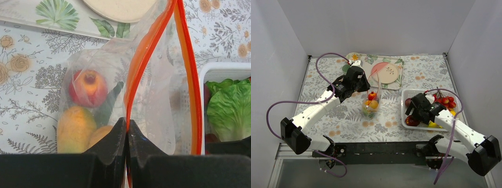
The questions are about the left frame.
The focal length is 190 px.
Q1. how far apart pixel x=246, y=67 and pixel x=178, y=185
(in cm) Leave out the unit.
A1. 43.6

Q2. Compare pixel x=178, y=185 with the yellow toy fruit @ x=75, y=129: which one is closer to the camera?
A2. pixel x=178, y=185

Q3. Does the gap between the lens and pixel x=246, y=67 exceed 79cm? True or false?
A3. False.

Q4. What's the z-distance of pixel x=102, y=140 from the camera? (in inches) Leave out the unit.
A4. 3.7

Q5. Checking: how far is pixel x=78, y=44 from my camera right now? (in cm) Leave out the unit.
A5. 35.1

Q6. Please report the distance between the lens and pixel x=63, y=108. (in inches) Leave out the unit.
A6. 12.6

